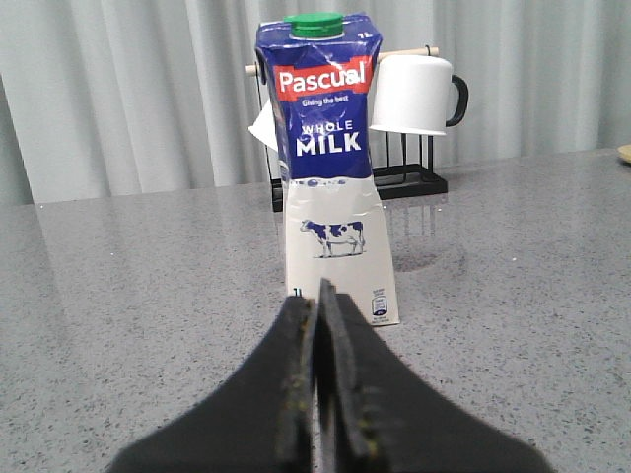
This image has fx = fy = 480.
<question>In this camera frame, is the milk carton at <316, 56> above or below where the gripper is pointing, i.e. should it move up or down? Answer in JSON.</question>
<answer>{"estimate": "up"}</answer>
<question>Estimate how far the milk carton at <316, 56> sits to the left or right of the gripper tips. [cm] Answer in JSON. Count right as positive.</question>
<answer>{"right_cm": 0.3}</answer>
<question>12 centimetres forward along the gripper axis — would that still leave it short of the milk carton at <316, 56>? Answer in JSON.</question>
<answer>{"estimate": true}</answer>
